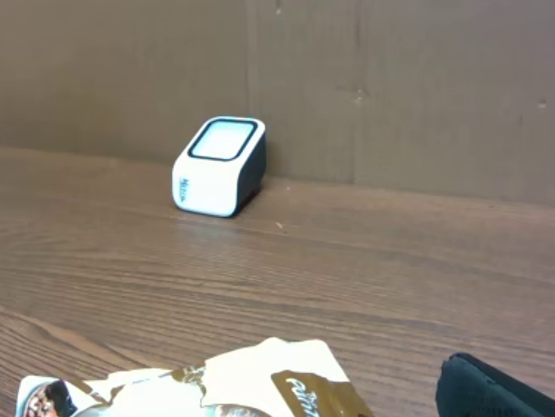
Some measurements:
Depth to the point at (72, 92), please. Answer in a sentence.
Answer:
Its depth is about 781 mm.
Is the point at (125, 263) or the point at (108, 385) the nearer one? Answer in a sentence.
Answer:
The point at (108, 385) is the nearer one.
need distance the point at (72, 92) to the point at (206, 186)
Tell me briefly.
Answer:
Straight line: 386 mm.
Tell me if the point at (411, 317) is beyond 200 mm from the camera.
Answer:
yes
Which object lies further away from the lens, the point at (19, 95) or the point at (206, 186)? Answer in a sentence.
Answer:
My answer is the point at (19, 95).
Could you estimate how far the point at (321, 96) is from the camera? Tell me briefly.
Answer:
624 mm from the camera.
